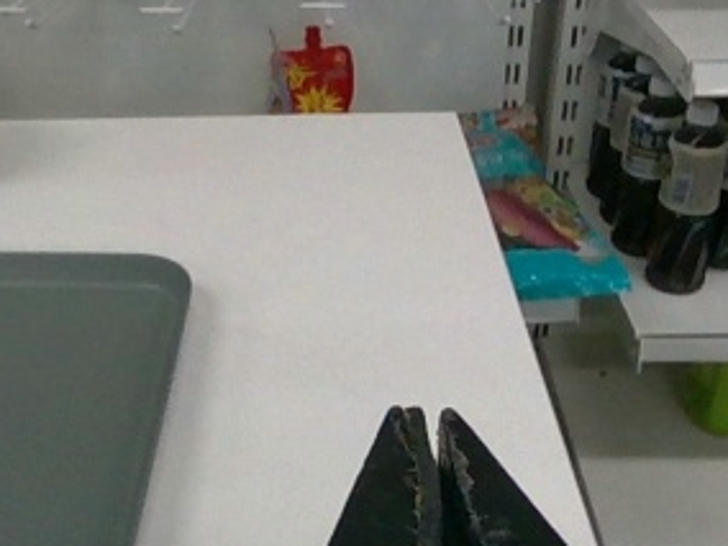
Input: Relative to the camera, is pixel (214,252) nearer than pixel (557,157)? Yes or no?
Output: yes
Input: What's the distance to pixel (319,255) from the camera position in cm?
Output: about 61.3 centimetres
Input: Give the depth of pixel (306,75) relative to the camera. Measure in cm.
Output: about 116.5 centimetres
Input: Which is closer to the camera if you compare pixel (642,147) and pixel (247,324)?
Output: pixel (247,324)
